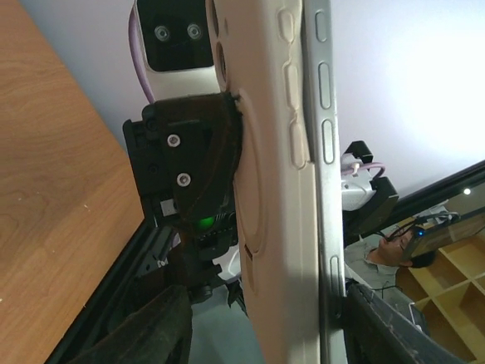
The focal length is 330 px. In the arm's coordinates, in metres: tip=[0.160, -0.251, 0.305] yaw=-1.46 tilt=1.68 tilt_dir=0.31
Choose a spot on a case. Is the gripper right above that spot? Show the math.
Case: pixel (269, 192)
Where the gripper would land: (267, 304)
Offset right in the image ~ -0.029 m
Offset up in the image ~ -0.001 m
Image right, in the arm's axes = (cos(yaw), sin(yaw)) = (cos(-1.46), sin(-1.46)) = (0.111, -0.994)
Image up, in the arm's axes = (-sin(yaw), cos(yaw)) = (0.994, 0.111)
Move = offset right * image right + offset up * image up = -0.029 * (0.111, -0.994) + (-0.001) * (0.994, 0.111) = (-0.004, 0.029) m
Target = tip + move = (0.160, -0.251) + (-0.004, 0.029) = (0.156, -0.222) m
Length of the move = sqrt((-0.004)**2 + 0.029**2) = 0.029 m
Lined up (within 0.02 m)? 0.029 >= 0.02, so no
